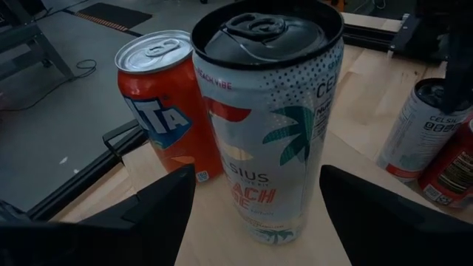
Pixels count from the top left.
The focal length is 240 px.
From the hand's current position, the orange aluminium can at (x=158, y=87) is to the left.
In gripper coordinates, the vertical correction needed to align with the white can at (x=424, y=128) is 2.8cm down.
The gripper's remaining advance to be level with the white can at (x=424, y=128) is 15.3cm.
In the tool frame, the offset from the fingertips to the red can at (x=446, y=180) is 24.7cm to the right, 9.8cm down and 16.2cm forward.
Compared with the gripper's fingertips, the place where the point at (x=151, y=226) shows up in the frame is lower.
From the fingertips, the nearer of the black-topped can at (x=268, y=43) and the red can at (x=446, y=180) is the black-topped can.
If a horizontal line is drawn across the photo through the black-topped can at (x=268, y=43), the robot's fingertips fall below it.
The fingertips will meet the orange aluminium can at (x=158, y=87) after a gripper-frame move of 5.9cm to the left, 3.3cm up and 5.1cm forward.
